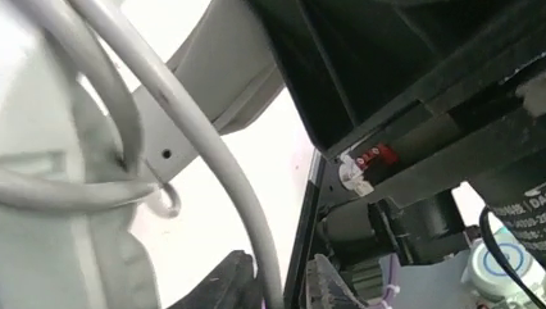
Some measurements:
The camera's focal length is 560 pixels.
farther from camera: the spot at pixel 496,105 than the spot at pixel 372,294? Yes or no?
No.
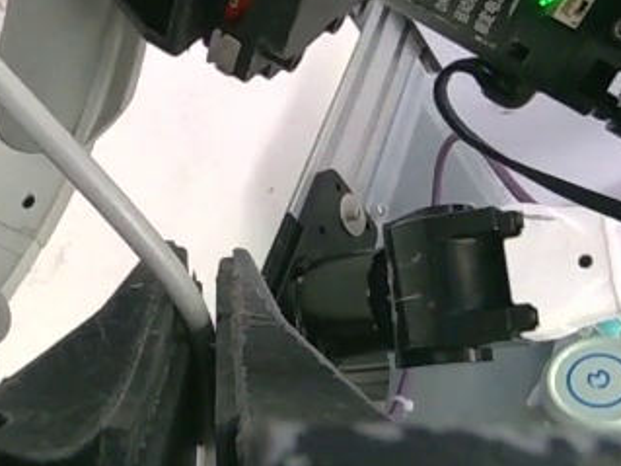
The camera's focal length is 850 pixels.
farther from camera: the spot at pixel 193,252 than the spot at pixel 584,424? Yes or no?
No.
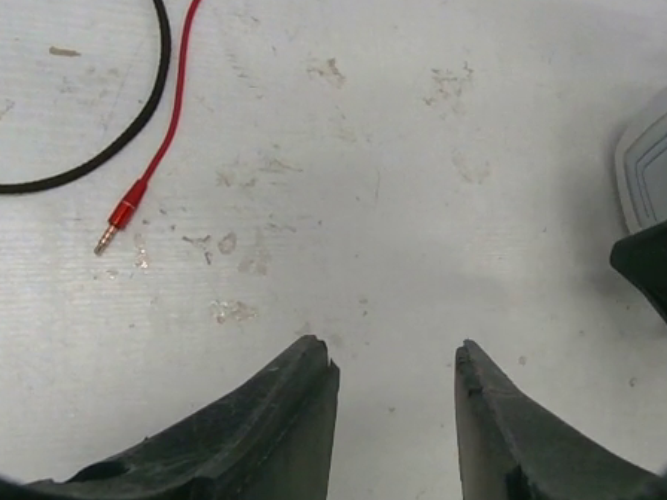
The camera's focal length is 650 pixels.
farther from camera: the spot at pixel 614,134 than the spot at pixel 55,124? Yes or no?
Yes.
